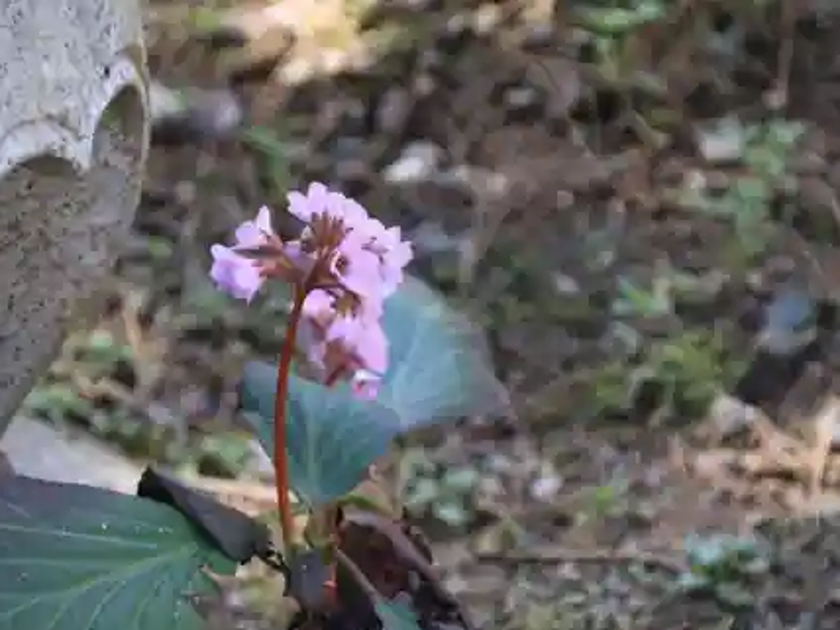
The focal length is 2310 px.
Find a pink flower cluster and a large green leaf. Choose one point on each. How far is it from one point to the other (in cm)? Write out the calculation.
Pink flower cluster: pixel (324, 279), depth ~ 127.4 cm
Large green leaf: pixel (318, 430), depth ~ 135.5 cm
Offset across the image ~ 8.7 cm
Depth offset = 135.5 - 127.4 = 8.1 cm
Straight-line distance = sqrt(offset across the image**2 + depth offset**2) = sqrt(8.7**2 + 8.1**2) = 11.9 cm
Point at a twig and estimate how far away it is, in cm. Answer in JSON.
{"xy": [587, 558], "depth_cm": 167.0}
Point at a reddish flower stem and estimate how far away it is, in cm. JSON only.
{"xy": [281, 420], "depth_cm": 130.5}
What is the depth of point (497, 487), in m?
1.784
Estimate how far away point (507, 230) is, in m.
2.121
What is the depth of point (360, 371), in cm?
139.0
